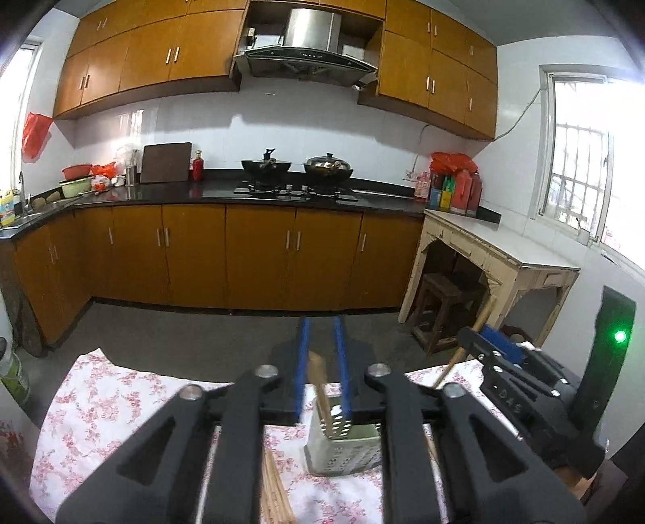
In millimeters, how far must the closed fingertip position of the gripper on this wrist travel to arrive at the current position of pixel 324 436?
154

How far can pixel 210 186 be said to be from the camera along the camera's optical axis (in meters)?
1.420

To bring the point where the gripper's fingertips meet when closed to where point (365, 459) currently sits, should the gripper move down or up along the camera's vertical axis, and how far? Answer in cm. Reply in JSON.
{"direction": "down", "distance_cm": 21.4}

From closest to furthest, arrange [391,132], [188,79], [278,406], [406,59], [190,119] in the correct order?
[278,406]
[188,79]
[406,59]
[190,119]
[391,132]

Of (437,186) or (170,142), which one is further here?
(437,186)

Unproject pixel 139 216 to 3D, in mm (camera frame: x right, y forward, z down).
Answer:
(-1037, 1111, -264)

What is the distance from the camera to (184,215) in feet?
3.867

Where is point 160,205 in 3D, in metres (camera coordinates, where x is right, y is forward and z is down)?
(-0.879, 1.120, -0.315)

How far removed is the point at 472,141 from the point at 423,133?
0.525 m

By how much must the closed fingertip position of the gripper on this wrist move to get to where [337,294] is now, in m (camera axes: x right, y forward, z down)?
(0.100, 1.456, 0.167)

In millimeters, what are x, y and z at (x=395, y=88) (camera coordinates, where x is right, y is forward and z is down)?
(477, 1258, -1124)

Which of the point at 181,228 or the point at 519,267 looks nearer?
the point at 519,267

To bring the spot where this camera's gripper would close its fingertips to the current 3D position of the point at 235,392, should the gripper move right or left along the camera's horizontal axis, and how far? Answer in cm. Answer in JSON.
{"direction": "left", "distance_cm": 2.7}

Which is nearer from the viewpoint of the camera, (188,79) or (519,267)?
(519,267)

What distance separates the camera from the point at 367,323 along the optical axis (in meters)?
1.622

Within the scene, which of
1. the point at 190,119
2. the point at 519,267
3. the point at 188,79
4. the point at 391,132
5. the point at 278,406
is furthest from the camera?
the point at 391,132

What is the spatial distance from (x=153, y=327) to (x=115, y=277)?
45.1cm

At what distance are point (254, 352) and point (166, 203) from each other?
0.946 meters

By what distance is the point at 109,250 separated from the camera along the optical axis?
1.134 meters

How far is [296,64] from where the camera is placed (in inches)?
45.32

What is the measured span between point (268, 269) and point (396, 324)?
941mm

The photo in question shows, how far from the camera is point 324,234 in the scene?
1387mm

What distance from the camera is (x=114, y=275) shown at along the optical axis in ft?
3.975

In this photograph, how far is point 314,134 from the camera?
1.646m

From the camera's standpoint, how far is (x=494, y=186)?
62.96 inches

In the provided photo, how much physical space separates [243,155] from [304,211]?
754mm

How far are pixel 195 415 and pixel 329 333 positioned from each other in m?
1.469
